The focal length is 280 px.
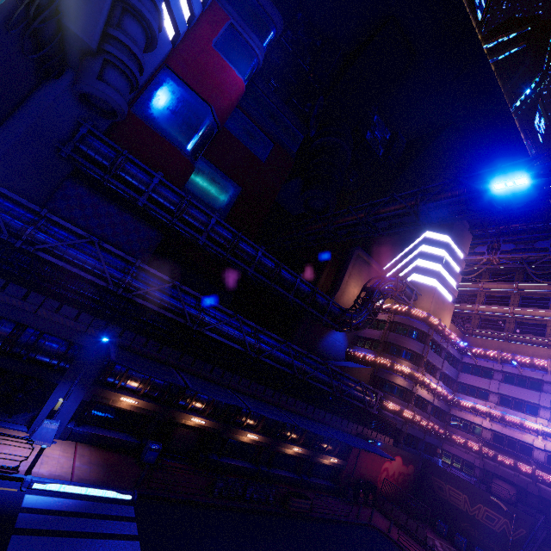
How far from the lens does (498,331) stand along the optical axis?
45.6 metres

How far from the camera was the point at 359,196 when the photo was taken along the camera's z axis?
69.2 meters

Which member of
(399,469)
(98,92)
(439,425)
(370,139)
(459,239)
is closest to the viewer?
(98,92)

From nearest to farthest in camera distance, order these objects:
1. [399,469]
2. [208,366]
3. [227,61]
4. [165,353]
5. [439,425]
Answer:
[165,353] < [208,366] < [227,61] < [399,469] < [439,425]

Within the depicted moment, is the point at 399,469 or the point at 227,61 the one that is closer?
the point at 227,61

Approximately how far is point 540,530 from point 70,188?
48.3 m

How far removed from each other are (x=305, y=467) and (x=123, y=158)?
97.4ft

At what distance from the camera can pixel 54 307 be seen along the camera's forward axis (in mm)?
15305

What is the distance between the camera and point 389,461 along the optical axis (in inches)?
1231

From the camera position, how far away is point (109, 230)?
19.8 meters

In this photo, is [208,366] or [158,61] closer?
[208,366]

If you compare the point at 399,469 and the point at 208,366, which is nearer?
the point at 208,366

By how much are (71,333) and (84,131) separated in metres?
12.9

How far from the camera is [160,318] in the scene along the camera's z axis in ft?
64.5

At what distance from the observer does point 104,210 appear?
19.6 metres

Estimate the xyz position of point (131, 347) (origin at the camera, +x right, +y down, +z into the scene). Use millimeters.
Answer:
(-9111, 4542, 17406)

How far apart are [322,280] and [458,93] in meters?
49.5

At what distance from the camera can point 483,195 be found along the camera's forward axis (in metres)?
18.0

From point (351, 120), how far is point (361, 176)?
13.3 metres

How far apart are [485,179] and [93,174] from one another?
26.6 meters

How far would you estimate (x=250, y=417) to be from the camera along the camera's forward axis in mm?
22203

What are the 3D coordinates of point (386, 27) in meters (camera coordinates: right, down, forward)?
(19.97, -44.82, 49.72)

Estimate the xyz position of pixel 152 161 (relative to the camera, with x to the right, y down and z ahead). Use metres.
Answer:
(-9.81, -9.12, 22.03)
